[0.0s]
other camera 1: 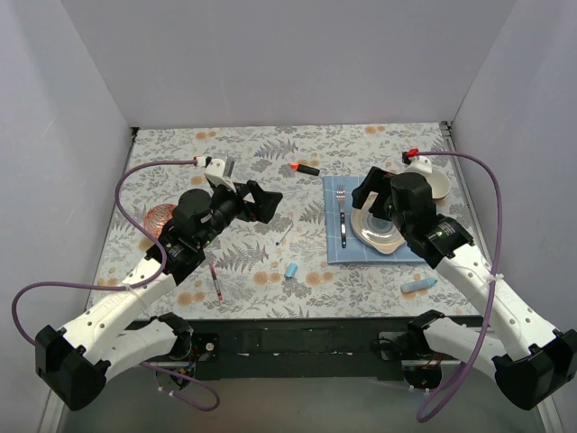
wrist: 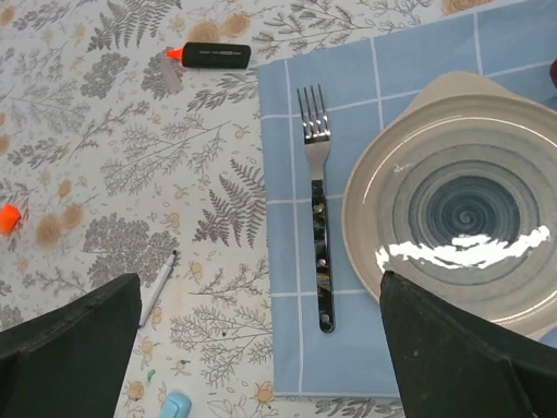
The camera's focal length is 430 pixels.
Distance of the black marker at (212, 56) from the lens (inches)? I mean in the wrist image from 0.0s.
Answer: 17.5 inches
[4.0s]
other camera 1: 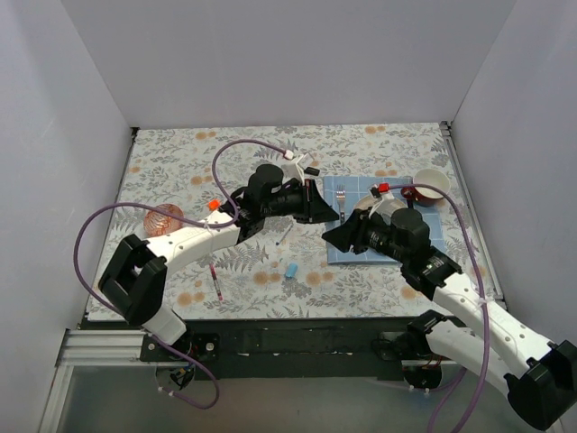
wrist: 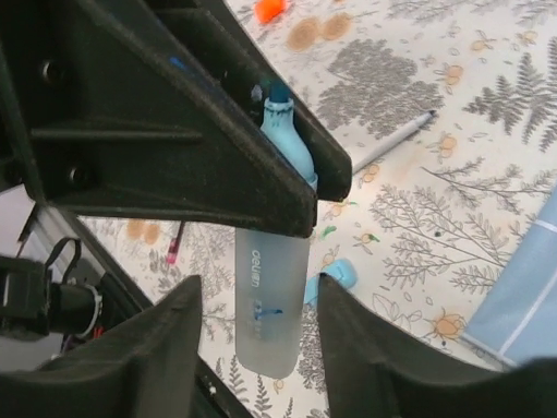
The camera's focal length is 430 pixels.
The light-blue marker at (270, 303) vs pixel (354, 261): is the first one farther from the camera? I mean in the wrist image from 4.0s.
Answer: No
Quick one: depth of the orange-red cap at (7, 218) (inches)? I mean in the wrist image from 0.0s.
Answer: 20.2 inches
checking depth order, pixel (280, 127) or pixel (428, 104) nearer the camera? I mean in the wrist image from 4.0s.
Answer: Pixel (280, 127)
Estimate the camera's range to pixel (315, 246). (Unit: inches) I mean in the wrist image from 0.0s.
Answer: 14.4 inches
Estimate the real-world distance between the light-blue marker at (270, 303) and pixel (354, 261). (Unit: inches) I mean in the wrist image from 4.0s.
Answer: 8.5 inches
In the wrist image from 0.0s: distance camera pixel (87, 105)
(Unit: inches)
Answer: 20.3 inches
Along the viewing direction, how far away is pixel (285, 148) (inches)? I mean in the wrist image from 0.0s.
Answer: 15.7 inches
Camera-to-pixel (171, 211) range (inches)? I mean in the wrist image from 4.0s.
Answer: 4.7 inches
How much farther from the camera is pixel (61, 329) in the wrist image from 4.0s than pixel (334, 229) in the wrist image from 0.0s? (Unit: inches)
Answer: 4.9 inches
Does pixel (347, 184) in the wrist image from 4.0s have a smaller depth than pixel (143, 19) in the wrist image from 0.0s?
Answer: Yes
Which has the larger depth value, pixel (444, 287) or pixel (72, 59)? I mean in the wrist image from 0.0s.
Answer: Pixel (72, 59)
